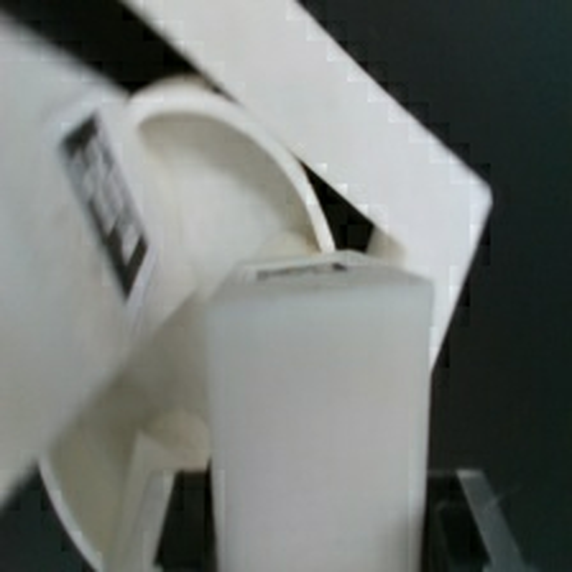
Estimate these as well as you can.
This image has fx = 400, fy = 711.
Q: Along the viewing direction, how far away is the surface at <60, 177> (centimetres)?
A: Roughly 7.7 cm.
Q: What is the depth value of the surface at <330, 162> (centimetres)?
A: Roughly 11.7 cm.
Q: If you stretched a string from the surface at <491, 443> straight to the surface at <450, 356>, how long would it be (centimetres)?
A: Roughly 3.3 cm.
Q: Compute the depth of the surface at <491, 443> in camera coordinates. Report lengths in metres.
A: Roughly 0.178 m.
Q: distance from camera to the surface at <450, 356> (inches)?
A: Roughly 6.6 in.
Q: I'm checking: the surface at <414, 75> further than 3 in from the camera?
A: Yes.
